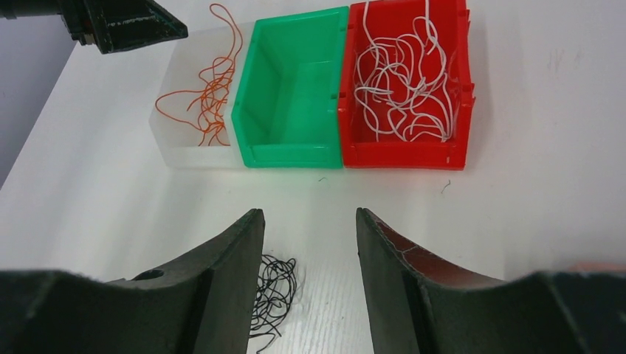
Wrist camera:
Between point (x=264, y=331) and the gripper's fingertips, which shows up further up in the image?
The gripper's fingertips.
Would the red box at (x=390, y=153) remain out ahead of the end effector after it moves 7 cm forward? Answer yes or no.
Yes.
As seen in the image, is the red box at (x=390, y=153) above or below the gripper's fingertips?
Above.
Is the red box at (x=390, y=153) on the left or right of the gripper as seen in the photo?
Right.
